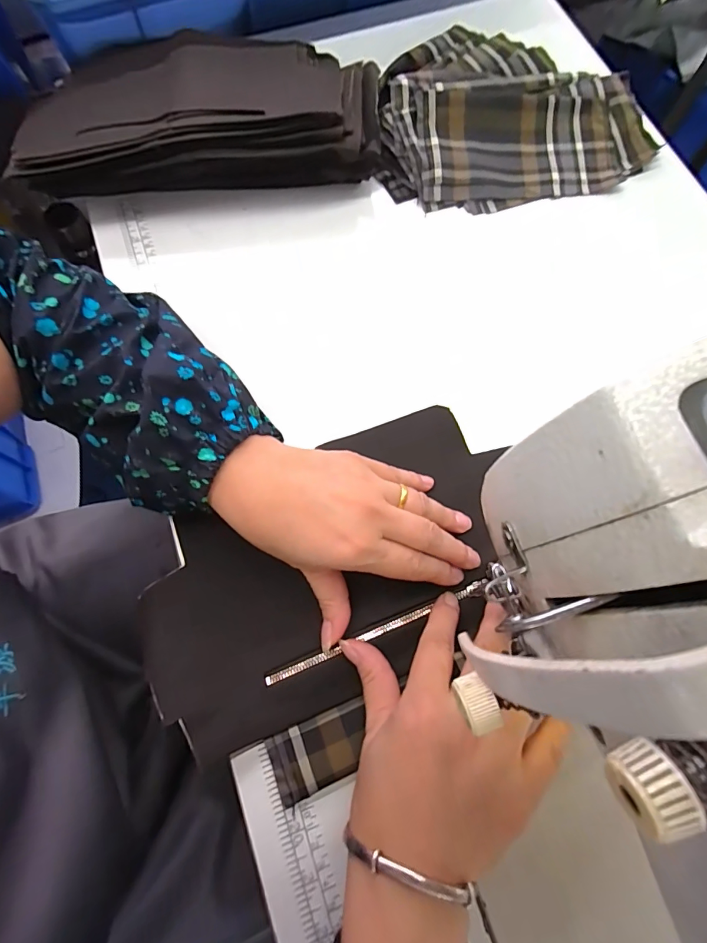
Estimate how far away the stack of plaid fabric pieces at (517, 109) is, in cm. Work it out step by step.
Endpoints: (380, 139), (657, 144)
True span ≈ 26.3 cm
Span in pixels = √((657 - 380)² + (144 - 139)²) = 277 px
Focal length ≈ 430 px
Distance = focal length · true span / span in pixels = 430 · 26.3 / 277 = 40.8 cm
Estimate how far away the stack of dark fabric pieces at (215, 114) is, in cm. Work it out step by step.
Endpoints: (21, 123), (377, 107)
True span ≈ 32.1 cm
Span in pixels = √((377 - 21)² + (123 - 107)²) = 356 px
Distance = focal length · true span / span in pixels = 430 · 32.1 / 356 = 38.8 cm
